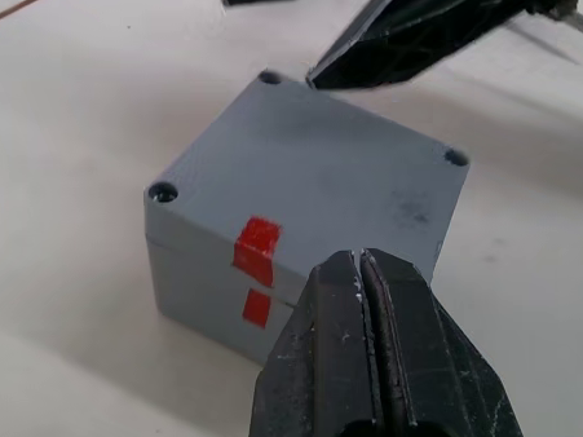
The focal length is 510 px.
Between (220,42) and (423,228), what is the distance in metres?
0.182

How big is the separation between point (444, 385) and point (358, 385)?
0.010 m

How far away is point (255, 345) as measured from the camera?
15.7 centimetres

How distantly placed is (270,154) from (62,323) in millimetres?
85

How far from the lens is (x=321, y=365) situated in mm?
62

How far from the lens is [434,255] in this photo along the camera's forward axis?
0.135m

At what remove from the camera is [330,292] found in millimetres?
75

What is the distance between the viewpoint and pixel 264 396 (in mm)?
62

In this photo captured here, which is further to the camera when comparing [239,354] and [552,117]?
[552,117]

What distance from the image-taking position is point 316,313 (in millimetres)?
71

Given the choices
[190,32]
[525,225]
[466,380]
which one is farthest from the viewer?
[190,32]

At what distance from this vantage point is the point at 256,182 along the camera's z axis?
14.0cm

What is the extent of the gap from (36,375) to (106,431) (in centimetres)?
2.7

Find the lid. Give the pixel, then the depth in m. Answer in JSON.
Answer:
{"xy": [322, 168], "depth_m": 0.148}

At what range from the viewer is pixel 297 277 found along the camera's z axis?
12.5 cm

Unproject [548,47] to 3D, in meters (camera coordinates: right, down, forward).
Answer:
(0.177, -0.118, 0.343)

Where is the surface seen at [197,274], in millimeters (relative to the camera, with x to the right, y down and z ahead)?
(-26, 16, 142)

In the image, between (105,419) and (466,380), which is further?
(105,419)
